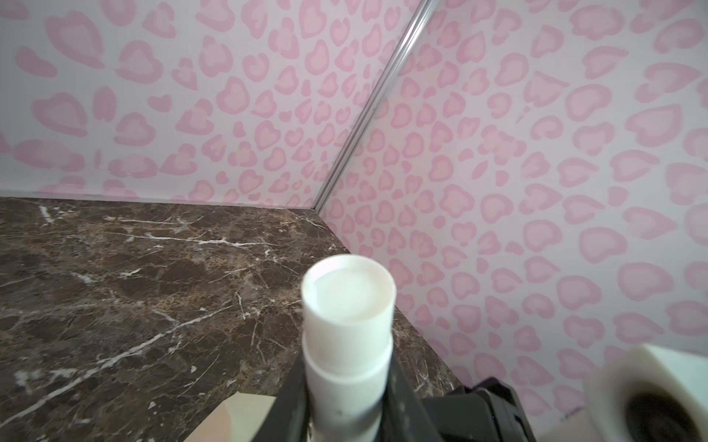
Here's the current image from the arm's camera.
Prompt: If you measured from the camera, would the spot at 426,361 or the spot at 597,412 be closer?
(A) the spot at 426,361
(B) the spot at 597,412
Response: (B) the spot at 597,412

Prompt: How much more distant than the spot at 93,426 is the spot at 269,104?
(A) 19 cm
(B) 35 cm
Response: (B) 35 cm

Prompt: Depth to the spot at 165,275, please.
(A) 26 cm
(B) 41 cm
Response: (B) 41 cm

